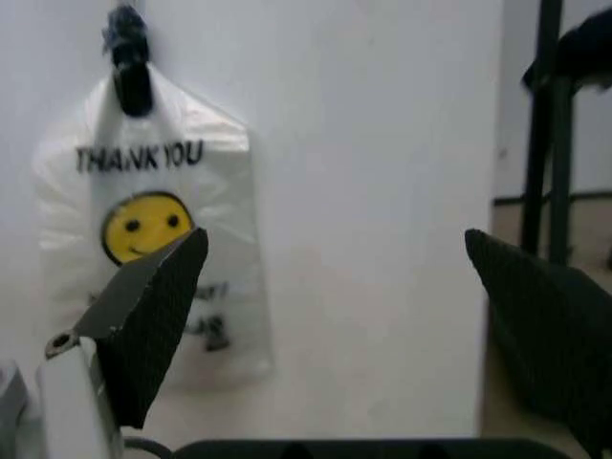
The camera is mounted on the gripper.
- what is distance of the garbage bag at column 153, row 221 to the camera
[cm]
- roughly 43.9 centimetres
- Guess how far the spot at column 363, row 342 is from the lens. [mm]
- roughly 504 millimetres
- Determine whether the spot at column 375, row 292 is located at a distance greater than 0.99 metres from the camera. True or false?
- false
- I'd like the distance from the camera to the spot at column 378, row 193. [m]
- roughly 0.468 metres
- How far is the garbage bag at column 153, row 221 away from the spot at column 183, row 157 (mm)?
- roughly 83 millimetres
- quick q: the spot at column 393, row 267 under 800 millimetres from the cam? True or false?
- true
